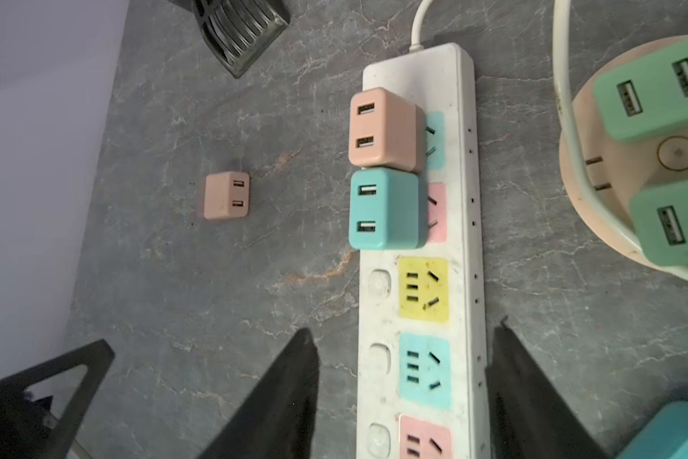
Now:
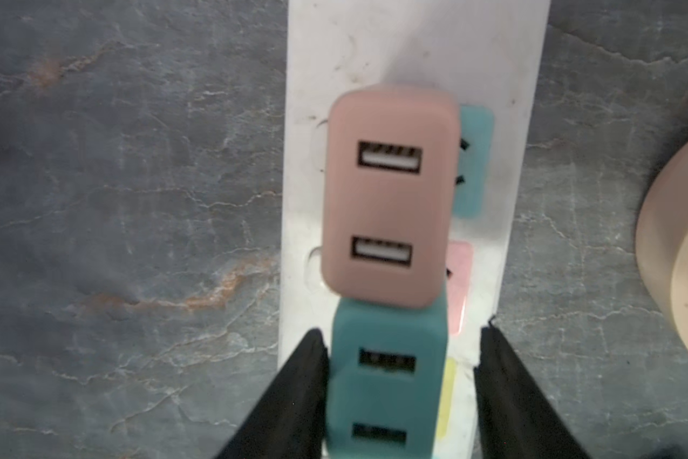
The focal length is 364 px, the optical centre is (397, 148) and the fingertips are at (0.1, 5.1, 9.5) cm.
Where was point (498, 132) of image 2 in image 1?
[446, 120]
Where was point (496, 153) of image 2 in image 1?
[447, 131]
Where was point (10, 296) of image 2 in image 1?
[253, 281]
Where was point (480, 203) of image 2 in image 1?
[444, 158]
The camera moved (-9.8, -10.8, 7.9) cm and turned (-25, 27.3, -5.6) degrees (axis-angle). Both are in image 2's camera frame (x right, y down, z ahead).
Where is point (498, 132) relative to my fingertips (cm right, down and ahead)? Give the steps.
In image 1: (446, 120)
Lens distortion: small
With the camera's turn undone = (446, 120) rotated by (25, -27.3, 5.6) degrees = (271, -71)
Shift in x = 271 - 498 = -227 px
Pixels from centre = 271 - 397 = -126 px
Depth = (focal length * move right - pixels from centre * move ahead) / shift = (364 * (-9.8) - (-126) * 7.9) / (-227) = (-3567.2 - (-995.4)) / (-227) = -2571.8 / (-227) = 11.3 cm
Right of the camera = (x - centre x) * depth / focal length = (498 - 397) * 11.3 / 364 = 3.1 cm
Down from the camera = (y - centre y) * depth / focal length = (132 - 148) * 11.3 / 364 = -0.5 cm
From the fingertips = (right, down, depth) - fingertips = (3.1, -0.5, 11.3) - (0.1, 5.1, 9.5) = (3.0, -5.6, 1.8) cm
Between the fingers? no
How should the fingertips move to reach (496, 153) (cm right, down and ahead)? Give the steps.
In image 1: (447, 131)
Lens distortion: small
With the camera's turn undone = (447, 131) rotated by (25, -27.3, 5.6) degrees = (271, -55)
Shift in x = 271 - 496 = -225 px
Pixels from centre = 271 - 397 = -126 px
Depth = (focal length * move right - pixels from centre * move ahead) / shift = (364 * (-9.8) - (-126) * 7.9) / (-225) = (-3567.2 - (-995.4)) / (-225) = -2571.8 / (-225) = 11.4 cm
Right of the camera = (x - centre x) * depth / focal length = (496 - 397) * 11.4 / 364 = 3.1 cm
Down from the camera = (y - centre y) * depth / focal length = (153 - 148) * 11.4 / 364 = 0.2 cm
From the fingertips = (right, down, depth) - fingertips = (3.1, 0.2, 11.4) - (0.1, 5.1, 9.5) = (3.0, -4.9, 1.9) cm
Between the fingers? no
